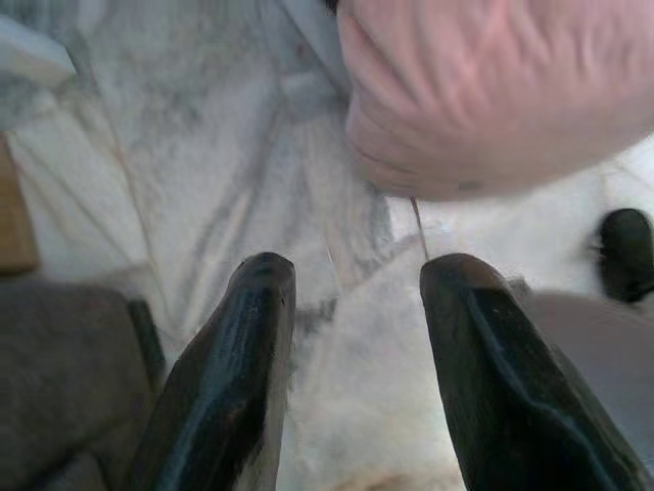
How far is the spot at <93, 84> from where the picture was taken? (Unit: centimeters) ~69.8 centimeters
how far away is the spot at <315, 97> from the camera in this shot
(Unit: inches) ~25.1 inches
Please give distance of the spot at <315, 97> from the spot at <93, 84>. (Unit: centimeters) ~38.7 centimeters
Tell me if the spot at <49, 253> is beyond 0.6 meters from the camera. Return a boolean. true
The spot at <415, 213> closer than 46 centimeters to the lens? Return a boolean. false
